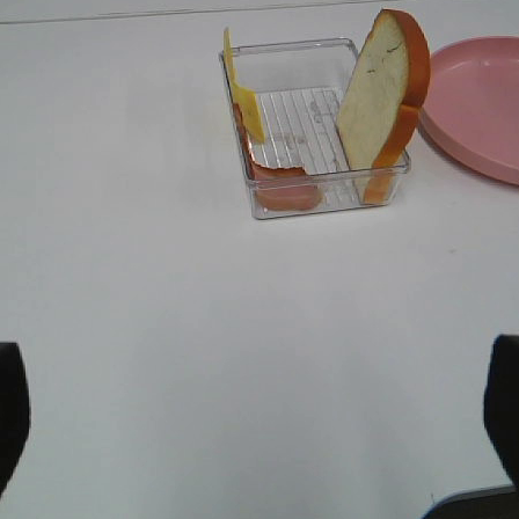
Q: For alignment with the bread slice @ (388, 86), how should the TCP move across and up or down in its own frame, in mm?
A: Getting the TCP in line with the bread slice @ (388, 86) takes 107 millimeters right and 18 millimeters up.
Q: How far is the bread slice @ (388, 86) beyond where the jaws currently end, along the gripper axis, in mm?
A: The approach depth from the fingertips to the bread slice @ (388, 86) is about 347 millimeters.
